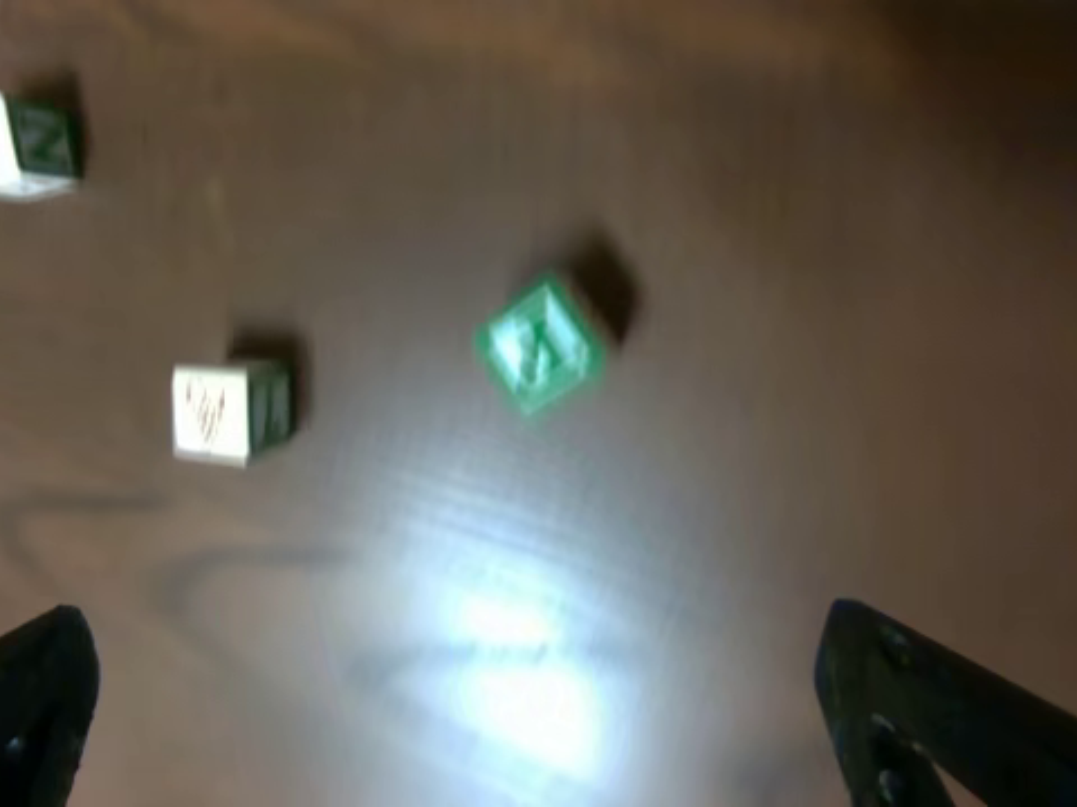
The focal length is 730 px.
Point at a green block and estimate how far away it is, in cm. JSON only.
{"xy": [541, 344], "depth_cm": 20.8}
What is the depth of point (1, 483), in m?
0.334
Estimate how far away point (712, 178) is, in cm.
21.2
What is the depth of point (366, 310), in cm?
25.6
